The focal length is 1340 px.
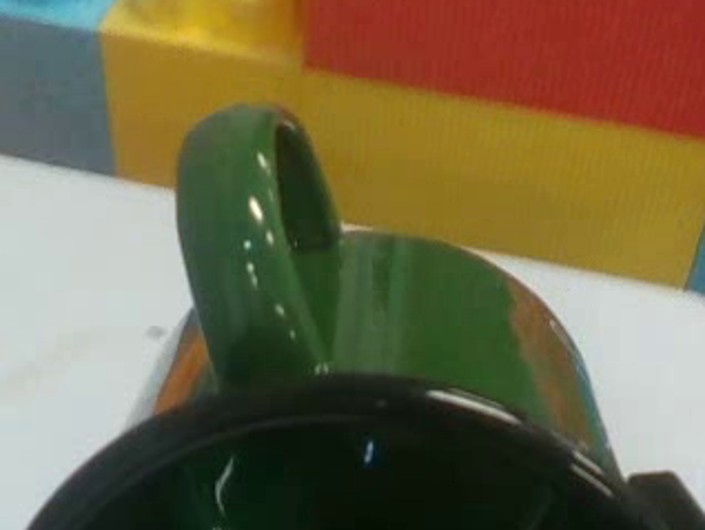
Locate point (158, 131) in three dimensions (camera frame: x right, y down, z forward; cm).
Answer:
(-14.7, -10.1, 103.1)

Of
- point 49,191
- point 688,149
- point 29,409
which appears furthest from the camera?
point 688,149

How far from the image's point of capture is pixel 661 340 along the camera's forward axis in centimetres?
64.1

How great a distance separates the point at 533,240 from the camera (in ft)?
3.342

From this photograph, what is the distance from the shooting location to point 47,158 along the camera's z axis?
107.6 cm

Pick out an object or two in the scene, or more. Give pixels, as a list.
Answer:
- green mug [411, 349]

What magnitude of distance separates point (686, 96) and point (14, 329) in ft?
1.629

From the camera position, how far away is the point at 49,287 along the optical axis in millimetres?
642

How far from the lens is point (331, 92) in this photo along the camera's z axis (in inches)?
38.09

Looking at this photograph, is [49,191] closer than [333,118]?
Yes

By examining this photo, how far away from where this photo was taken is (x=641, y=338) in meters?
0.641

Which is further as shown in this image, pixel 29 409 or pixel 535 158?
pixel 535 158

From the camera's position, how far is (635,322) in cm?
64.8

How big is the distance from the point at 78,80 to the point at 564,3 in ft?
1.213

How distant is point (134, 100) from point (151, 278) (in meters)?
0.394

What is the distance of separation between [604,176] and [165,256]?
41.5cm

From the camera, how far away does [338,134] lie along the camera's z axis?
3.252 feet

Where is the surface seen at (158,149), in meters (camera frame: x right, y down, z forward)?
(-0.149, -0.089, 1.042)
